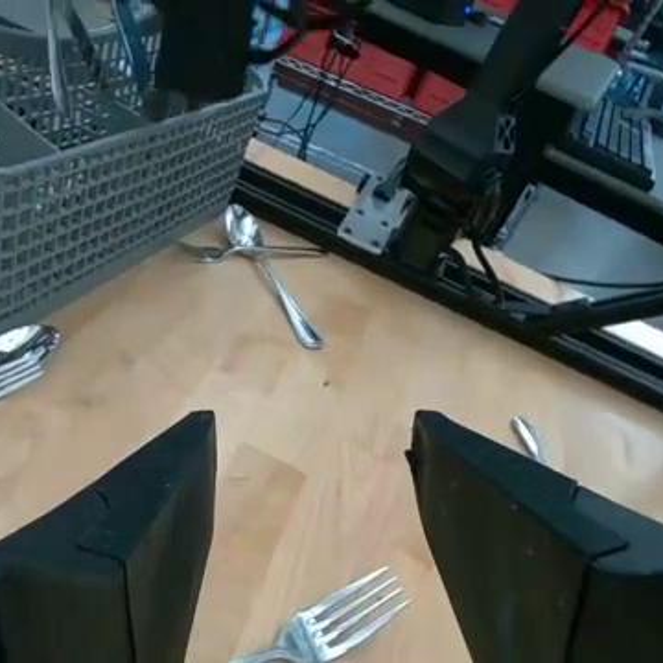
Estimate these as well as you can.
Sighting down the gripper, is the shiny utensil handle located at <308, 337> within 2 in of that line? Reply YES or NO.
NO
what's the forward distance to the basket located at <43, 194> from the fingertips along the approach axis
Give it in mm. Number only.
257
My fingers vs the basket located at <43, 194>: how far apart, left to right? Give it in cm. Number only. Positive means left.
13.9
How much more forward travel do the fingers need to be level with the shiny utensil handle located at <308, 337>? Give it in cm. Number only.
37.5
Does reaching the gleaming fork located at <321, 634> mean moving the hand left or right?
right
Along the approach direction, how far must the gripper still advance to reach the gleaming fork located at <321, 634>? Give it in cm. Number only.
14.2
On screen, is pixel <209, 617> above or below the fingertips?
below
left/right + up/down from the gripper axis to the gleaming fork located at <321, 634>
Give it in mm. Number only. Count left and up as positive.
-20, -196
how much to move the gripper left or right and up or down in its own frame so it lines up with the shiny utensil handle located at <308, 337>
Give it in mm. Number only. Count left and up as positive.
-27, -116
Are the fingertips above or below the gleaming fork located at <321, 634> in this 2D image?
above
